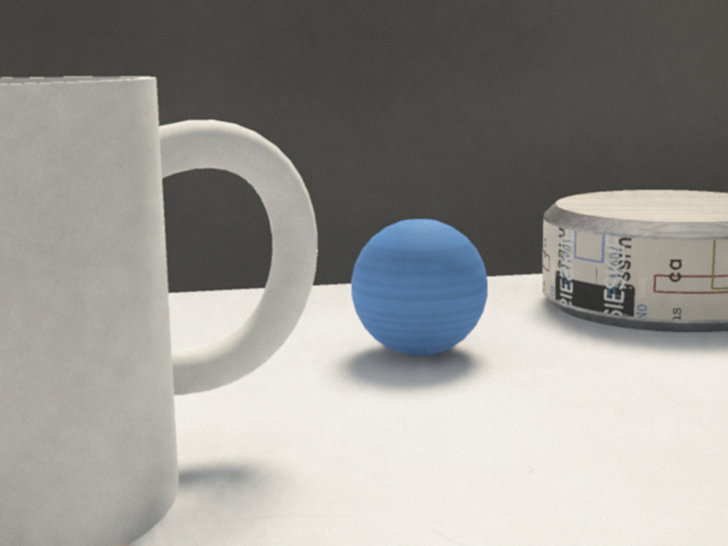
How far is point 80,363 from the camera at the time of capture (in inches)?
6.89

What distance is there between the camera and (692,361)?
0.295m

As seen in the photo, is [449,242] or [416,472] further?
[449,242]

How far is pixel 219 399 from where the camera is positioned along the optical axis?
269 mm

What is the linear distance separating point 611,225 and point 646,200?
0.046 meters

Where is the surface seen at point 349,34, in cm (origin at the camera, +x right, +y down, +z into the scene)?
(-0.9, -15.4, 67.0)

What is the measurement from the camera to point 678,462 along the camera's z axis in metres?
0.223

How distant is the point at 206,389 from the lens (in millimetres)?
226

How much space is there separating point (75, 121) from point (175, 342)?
163 mm

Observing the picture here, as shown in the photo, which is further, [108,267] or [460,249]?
[460,249]

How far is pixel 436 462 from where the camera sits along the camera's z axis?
0.738ft

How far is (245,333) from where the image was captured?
22.9 centimetres

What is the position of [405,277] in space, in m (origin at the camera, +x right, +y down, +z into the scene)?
(0.011, 0.001, 0.285)

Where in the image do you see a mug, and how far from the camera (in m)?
(114, 301), 0.180 m

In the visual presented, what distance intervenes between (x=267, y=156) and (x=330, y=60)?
1.521 ft

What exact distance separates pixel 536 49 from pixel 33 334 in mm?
572

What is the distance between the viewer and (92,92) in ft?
0.562

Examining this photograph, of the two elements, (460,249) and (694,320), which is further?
(694,320)
